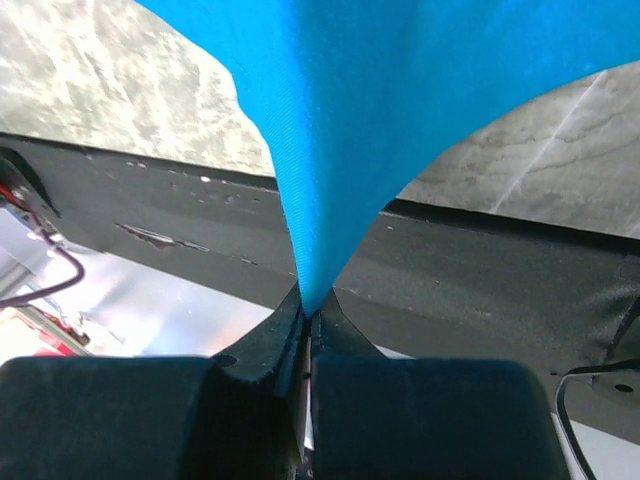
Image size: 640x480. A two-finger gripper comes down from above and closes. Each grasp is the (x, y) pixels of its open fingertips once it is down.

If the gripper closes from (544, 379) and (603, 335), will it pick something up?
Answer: Yes

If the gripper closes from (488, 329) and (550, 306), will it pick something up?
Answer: No

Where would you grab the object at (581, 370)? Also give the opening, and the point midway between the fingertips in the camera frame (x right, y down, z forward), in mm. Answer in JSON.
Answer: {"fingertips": [[539, 368], [611, 354]], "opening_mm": 34, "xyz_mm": [105, 53, 167]}

